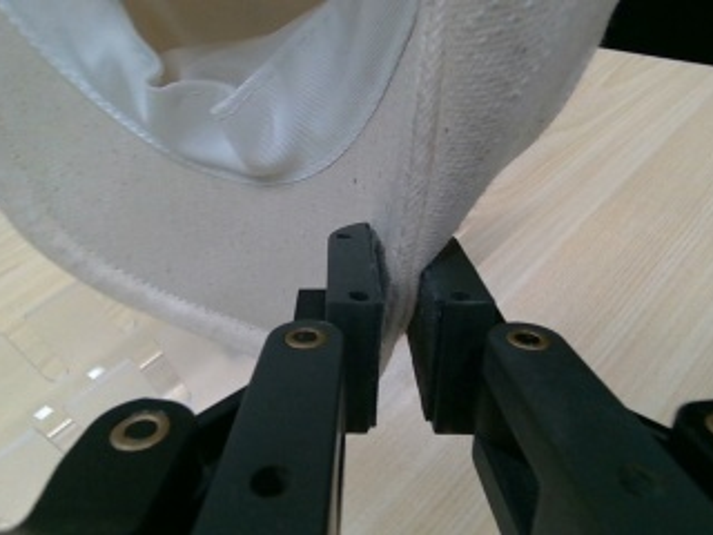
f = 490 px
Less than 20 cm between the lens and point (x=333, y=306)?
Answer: Yes
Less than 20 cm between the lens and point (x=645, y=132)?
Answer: No
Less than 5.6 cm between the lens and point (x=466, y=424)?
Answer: No
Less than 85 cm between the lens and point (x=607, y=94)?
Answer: Yes
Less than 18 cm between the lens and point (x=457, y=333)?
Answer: Yes
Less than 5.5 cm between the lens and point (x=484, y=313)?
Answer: No
